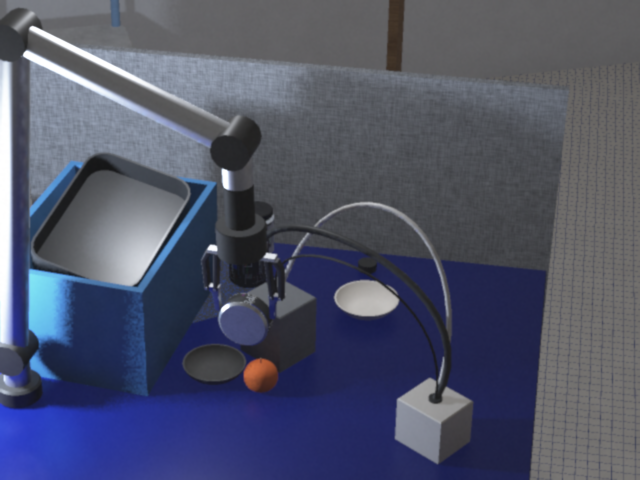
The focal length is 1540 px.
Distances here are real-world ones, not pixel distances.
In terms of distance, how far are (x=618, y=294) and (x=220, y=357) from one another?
1959 mm

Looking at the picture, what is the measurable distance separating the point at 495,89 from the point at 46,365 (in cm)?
114.8

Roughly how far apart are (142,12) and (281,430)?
9.274 ft

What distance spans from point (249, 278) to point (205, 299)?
9.6 centimetres

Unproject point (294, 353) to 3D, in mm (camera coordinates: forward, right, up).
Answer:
(2814, -47, -207)

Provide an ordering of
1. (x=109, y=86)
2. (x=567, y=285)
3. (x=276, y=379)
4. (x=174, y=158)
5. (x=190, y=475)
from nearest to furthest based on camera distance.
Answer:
(x=109, y=86) → (x=190, y=475) → (x=276, y=379) → (x=174, y=158) → (x=567, y=285)

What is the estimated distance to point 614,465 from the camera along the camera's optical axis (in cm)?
382.2

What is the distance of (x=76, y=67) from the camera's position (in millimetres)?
2332

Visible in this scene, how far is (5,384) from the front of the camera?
8.875 ft

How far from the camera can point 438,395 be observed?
8.494ft

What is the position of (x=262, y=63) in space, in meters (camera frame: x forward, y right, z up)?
(3.351, -0.125, 0.383)

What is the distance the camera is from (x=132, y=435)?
8.680ft

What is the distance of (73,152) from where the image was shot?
3.547 metres

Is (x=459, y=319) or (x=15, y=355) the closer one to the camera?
(x=15, y=355)

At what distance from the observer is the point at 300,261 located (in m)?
3.131

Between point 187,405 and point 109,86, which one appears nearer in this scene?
point 109,86

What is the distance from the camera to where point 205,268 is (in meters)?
2.479
